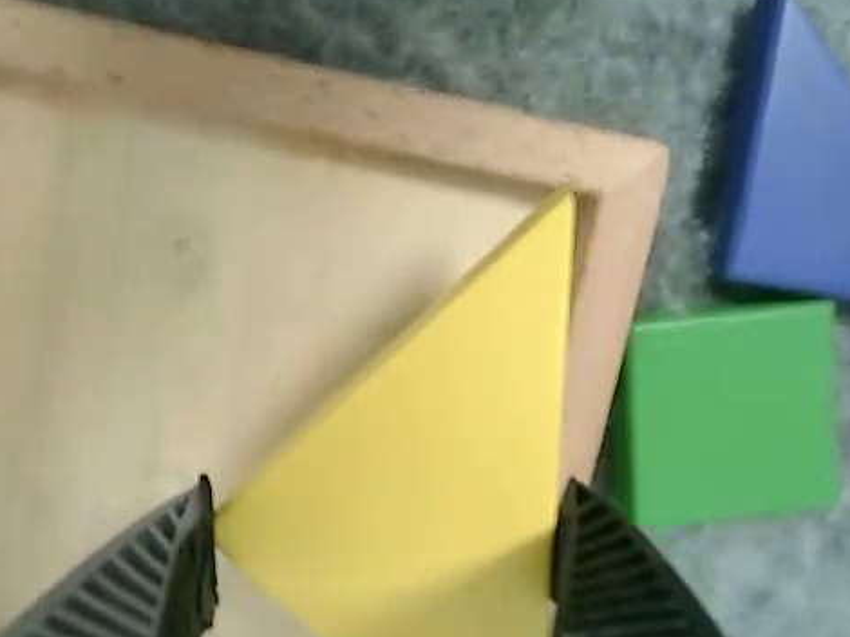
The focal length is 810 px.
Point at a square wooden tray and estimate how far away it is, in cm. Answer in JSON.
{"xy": [268, 84], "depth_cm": 12.5}
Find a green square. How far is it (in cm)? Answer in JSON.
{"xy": [727, 411], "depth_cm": 14.1}
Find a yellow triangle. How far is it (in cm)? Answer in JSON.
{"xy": [465, 404], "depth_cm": 10.3}
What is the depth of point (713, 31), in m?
0.13
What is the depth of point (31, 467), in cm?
14.4
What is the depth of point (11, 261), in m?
0.13
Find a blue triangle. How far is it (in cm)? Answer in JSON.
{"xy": [818, 185], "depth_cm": 13.2}
